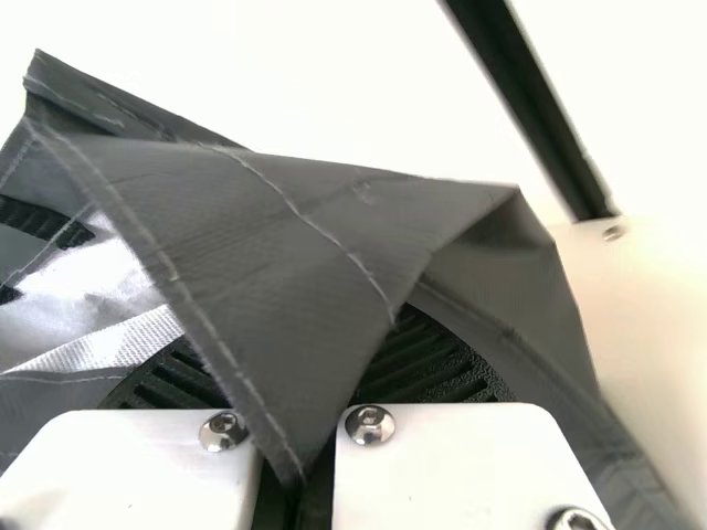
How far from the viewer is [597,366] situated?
35.7 cm

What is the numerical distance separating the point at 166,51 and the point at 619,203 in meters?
0.442

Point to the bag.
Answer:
[243,221]

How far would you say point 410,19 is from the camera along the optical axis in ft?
0.987

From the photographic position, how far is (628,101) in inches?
12.02

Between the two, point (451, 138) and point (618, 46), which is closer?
point (618, 46)

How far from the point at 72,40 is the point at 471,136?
0.398 m

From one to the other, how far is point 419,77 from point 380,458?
0.334 meters

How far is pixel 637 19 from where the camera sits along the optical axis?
25.9 cm

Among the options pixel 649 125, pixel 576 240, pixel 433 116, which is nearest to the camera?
pixel 649 125

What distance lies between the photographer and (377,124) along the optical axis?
0.402 metres

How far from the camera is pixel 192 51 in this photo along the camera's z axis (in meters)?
0.390

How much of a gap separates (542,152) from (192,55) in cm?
32.6

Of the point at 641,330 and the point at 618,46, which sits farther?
the point at 641,330

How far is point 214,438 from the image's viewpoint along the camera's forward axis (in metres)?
0.065

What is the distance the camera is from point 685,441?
296 mm

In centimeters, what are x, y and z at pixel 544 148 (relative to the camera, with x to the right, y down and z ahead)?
(16.1, -9.9, 36.7)

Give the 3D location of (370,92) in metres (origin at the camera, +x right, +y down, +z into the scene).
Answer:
(0.014, -0.147, 0.370)
